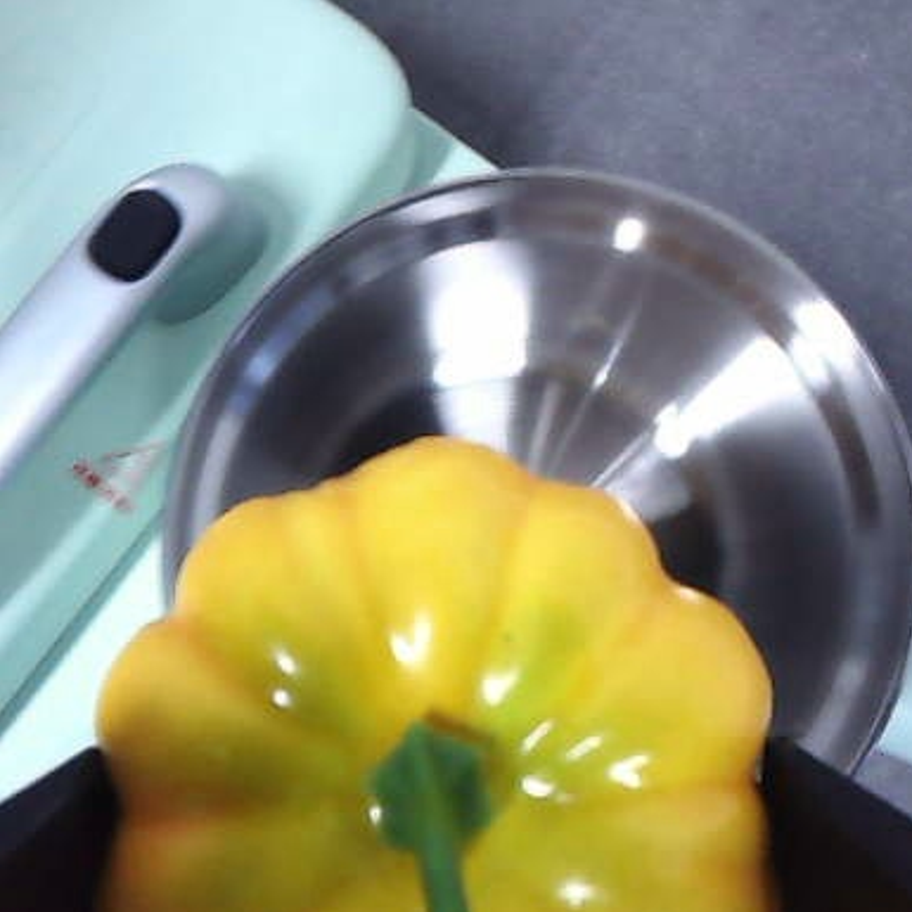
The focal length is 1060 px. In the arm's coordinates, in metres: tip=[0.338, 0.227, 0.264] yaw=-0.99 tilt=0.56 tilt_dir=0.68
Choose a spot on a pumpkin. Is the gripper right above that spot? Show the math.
Pumpkin: at (439, 778)
Going straight down, the gripper lands at: (442, 781)
Offset right in the picture ≈ 0.001 m
Offset up in the picture ≈ 0.001 m
Picture right, in the arm's axes = (cos(yaw), sin(yaw)) = (cos(-0.99), sin(-0.99)) = (0.549, -0.836)
Picture up, in the arm's axes = (-sin(yaw), cos(yaw)) = (0.836, 0.549)
Move = offset right × picture right + offset up × picture up = 0.001 × (0.549, -0.836) + 0.001 × (0.836, 0.549) = (0.001, 0.000) m
Target = tip + move = (0.338, 0.227) + (0.001, 0.000) = (0.339, 0.227) m
Distance to move = √(0.001² + 0.000²) = 0.001 m
Lined up (within 0.02 m)? 0.001 < 0.02, so yes
